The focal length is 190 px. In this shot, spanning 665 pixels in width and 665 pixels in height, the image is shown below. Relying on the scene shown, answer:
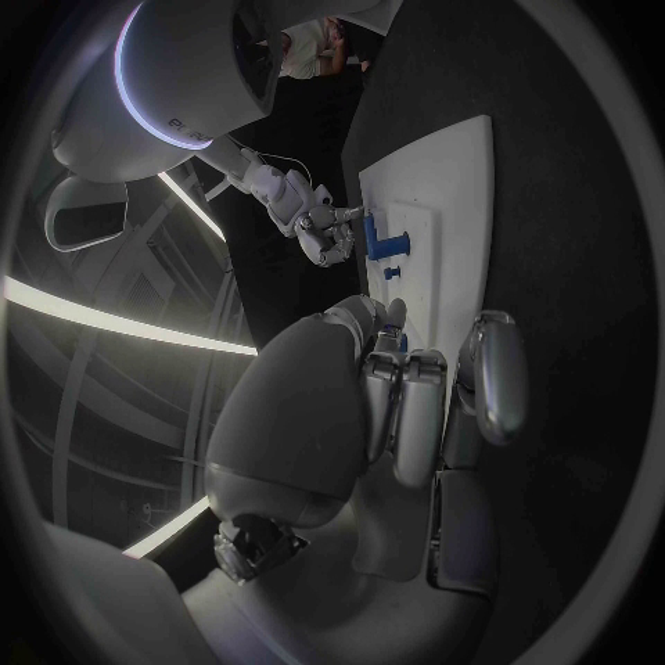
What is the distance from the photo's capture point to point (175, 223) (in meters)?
2.296

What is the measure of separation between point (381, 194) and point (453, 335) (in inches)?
7.74

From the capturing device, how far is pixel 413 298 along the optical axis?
19.0cm

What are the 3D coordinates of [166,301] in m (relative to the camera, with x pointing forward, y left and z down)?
(2.309, 2.714, -0.414)

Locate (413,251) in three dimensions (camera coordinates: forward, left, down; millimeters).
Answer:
(162, -74, -62)

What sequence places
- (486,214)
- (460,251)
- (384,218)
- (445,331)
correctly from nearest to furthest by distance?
(486,214) < (460,251) < (445,331) < (384,218)

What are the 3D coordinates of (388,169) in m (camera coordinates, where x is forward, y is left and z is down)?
(0.188, -0.064, -0.157)

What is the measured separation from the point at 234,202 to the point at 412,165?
1.438 meters

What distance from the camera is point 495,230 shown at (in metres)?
0.073

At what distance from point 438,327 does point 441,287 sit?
0.033 m

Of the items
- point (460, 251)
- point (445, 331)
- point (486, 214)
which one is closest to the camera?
point (486, 214)

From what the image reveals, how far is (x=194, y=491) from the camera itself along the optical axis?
182.8 cm

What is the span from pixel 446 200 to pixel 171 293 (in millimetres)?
3630

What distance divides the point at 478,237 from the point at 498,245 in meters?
0.012

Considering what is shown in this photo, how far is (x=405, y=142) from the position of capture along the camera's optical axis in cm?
14.2

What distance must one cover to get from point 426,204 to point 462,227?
1.93 inches

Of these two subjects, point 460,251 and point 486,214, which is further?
point 460,251

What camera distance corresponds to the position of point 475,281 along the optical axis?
0.094 meters

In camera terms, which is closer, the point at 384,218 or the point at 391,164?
the point at 391,164

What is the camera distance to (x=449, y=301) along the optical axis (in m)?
0.130

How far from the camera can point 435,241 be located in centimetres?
12.4

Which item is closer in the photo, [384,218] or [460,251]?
[460,251]

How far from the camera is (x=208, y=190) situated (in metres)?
1.053
